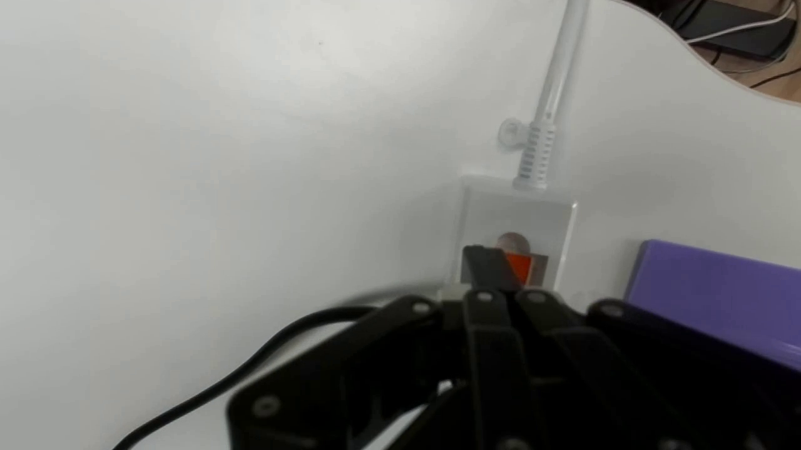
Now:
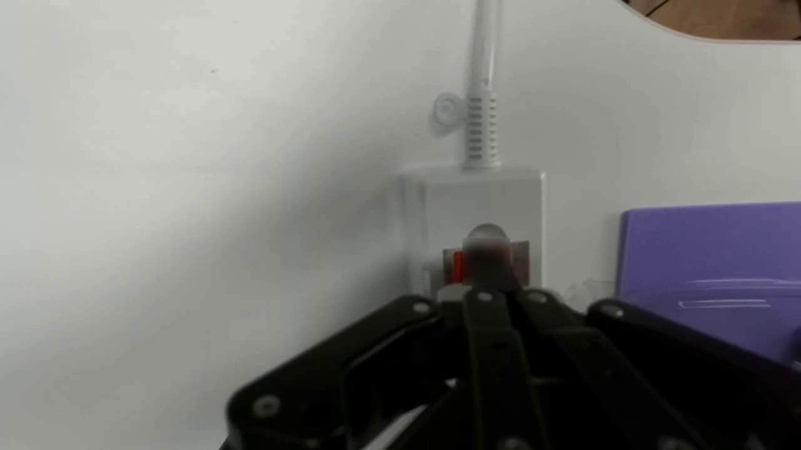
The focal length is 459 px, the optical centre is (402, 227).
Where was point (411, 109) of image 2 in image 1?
[482, 123]
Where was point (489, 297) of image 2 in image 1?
on the gripper
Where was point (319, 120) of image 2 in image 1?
[410, 117]
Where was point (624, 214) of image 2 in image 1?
[645, 242]
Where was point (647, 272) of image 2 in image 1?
[654, 304]
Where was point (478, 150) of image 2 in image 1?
[528, 171]
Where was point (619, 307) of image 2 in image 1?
on the gripper
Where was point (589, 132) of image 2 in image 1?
[628, 172]
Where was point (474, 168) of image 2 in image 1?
[522, 185]
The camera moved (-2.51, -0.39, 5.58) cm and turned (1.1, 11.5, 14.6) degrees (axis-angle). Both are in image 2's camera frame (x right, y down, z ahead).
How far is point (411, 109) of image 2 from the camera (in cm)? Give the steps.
Same point in image 1: (482, 123)
Lens distortion: small
With the camera's turn undone = (482, 123) rotated by (-1.1, -11.5, -14.6) degrees = (363, 128)
Parallax in x = 363 - 411 = -48 px
Pixels from centre = 363 - 402 = -39 px
Depth = (focal length · move right - pixels from centre · move ahead) / parallax = (459 · (-2.51) - (-39) · 5.58) / (-48) = (-1152.09 - (-217.62)) / (-48) = -934.47 / (-48) = 19.5 cm
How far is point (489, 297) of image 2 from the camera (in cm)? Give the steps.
Same point in image 1: it moves with the camera, so can't triangulate
Depth ≈ 12.8 cm
